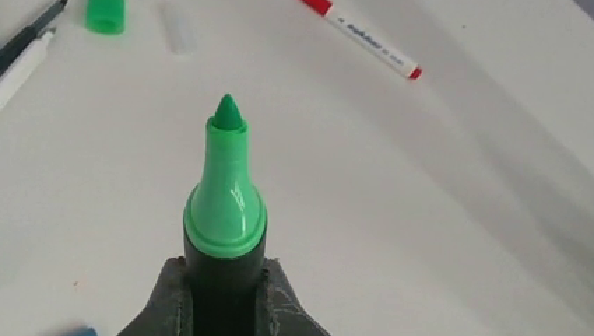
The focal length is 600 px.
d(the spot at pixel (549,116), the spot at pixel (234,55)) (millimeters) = 300
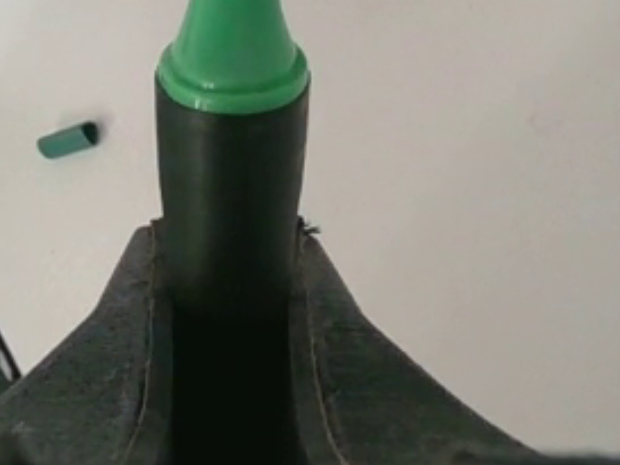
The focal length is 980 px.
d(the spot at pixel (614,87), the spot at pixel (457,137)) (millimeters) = 57
